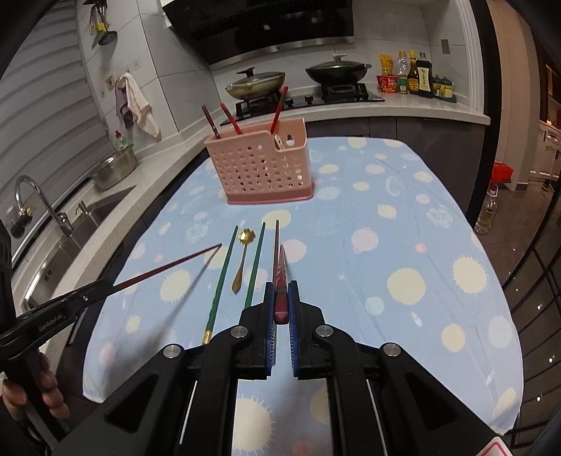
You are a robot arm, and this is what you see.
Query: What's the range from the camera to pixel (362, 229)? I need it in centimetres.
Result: 31.9
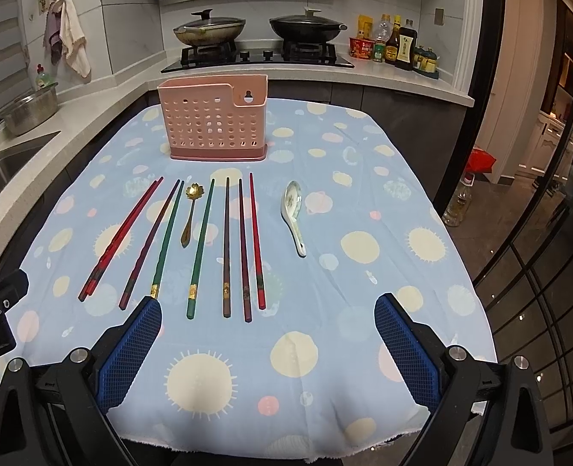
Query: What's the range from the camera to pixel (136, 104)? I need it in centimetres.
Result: 71.6
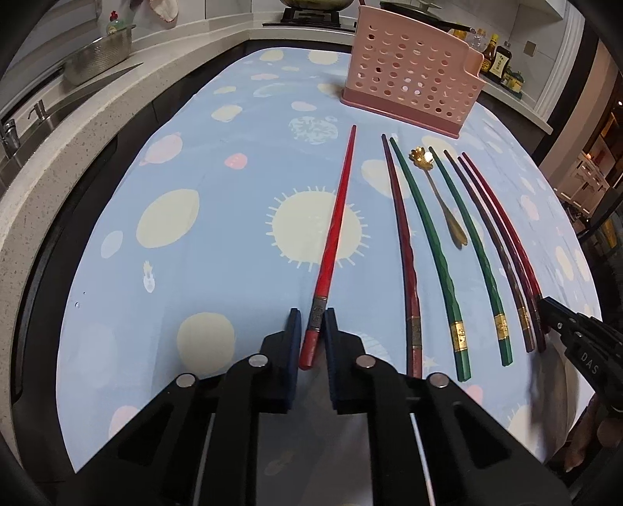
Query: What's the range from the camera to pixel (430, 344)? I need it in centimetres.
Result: 12.5
